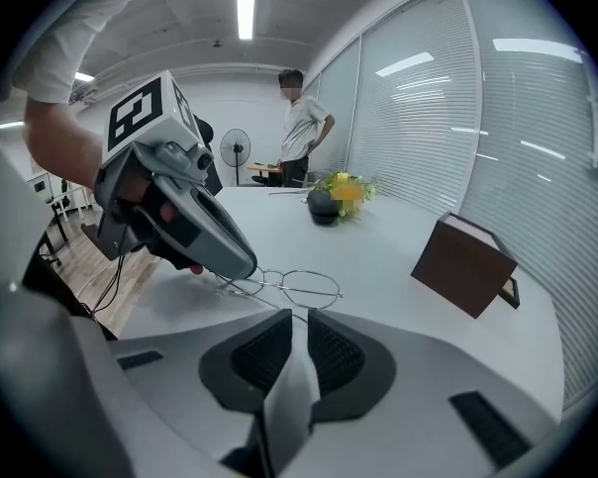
[request] Range to point (189, 319)?
Options: 5.6 cm | 25.4 cm | 12.0 cm
[reply] 12.0 cm
[request] What's the front-to-back distance from point (348, 322) to point (369, 207), relative to the camera?
Options: 76.7 cm | 45.7 cm | 128.6 cm
[reply] 45.7 cm
[request] What distance is the round rims located at (299, 281) from the camera at?
Options: 18.7 cm | 38.5 cm
[reply] 18.7 cm
[request] delta depth point (396, 174) vs point (360, 230)?
Options: 23.2 cm | 108.9 cm | 10.7 cm | 50.3 cm
[reply] 50.3 cm
[request] is point (405, 246) closer than 60 cm to the camera
Options: Yes | No
[reply] Yes
[request] How far would I have to move to get from point (348, 322) to the round rims located at (299, 281) in a straight line?
Options: 47.4 cm | 98.7 cm | 22.7 cm | 10.9 cm
[reply] 10.9 cm
[request] What's the straight distance from point (360, 230) over to point (369, 207)?
Options: 13.0 cm | 25.1 cm | 6.7 cm
[reply] 25.1 cm
